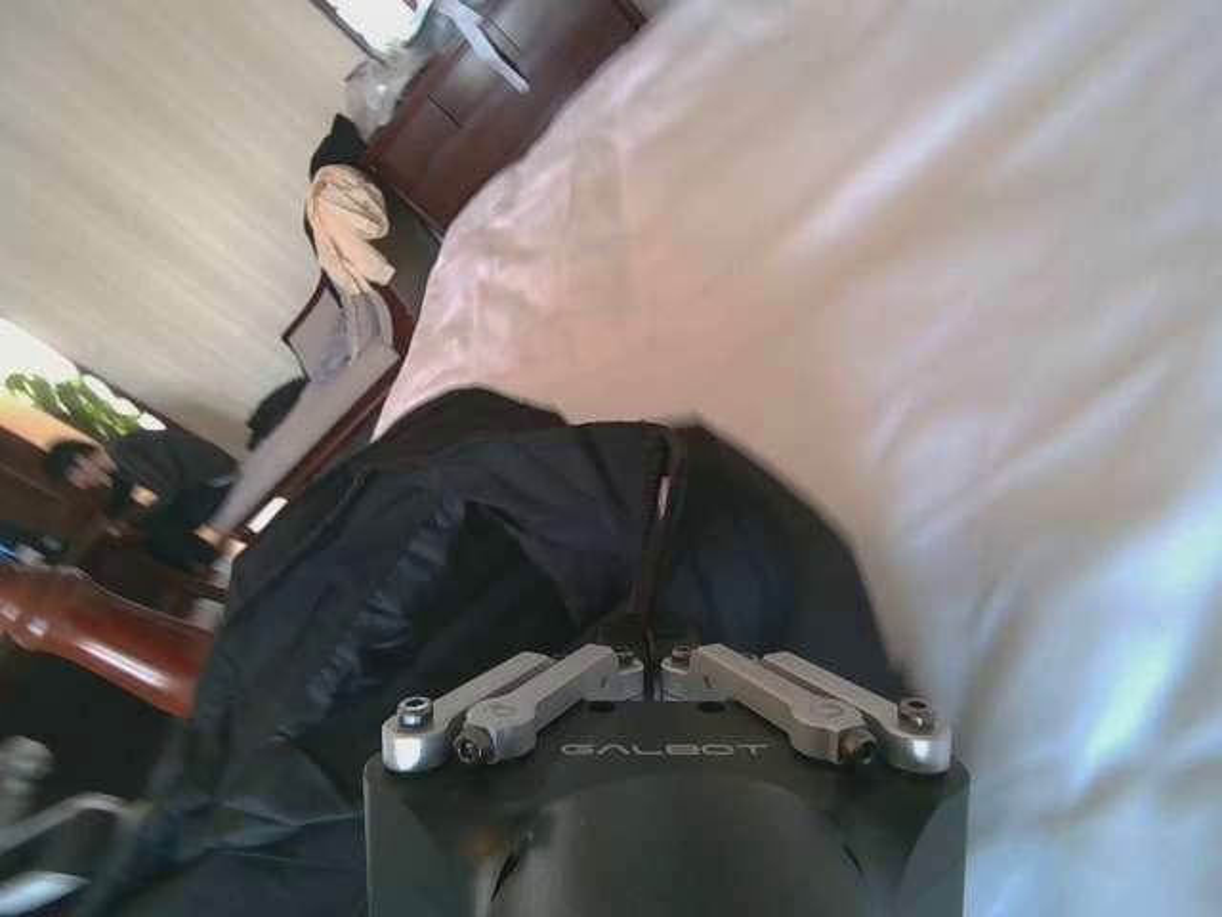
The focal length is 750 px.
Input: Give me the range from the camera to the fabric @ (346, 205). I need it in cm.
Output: It's about 282.7 cm away.
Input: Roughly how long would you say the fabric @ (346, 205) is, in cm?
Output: It's 48.4 cm long.
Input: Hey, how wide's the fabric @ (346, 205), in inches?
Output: Approximately 12.2 in.
